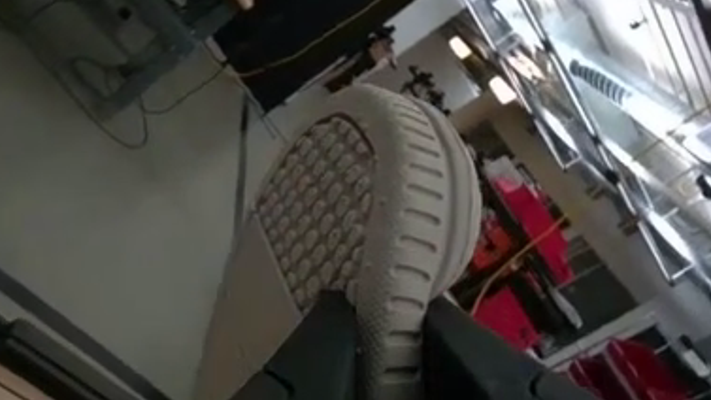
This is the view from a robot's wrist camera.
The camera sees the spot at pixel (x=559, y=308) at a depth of 3.13 m.
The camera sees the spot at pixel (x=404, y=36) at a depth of 5.03 m.
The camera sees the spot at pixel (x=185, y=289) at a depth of 2.55 m.
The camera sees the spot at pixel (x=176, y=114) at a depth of 3.59 m.
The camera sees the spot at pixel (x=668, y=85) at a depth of 4.73 m.
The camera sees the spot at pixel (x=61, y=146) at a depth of 2.34 m.
